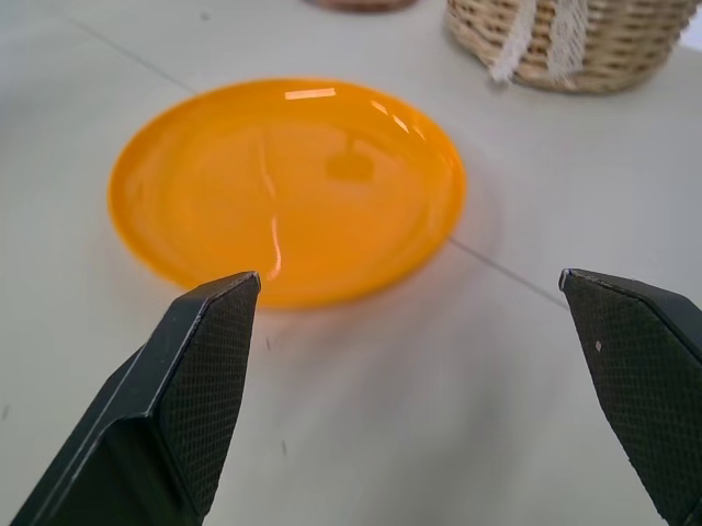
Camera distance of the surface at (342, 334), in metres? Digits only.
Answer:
0.205
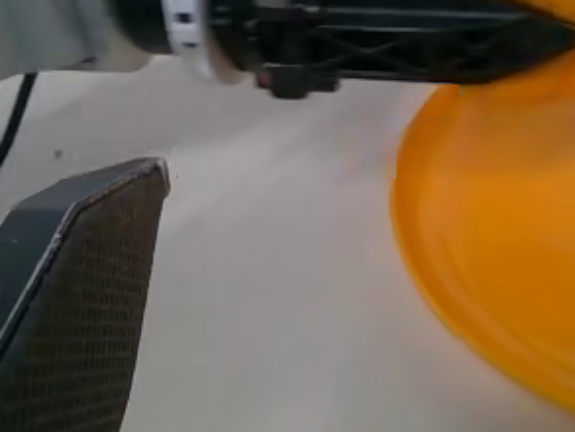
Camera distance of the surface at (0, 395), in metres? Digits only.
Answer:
0.063
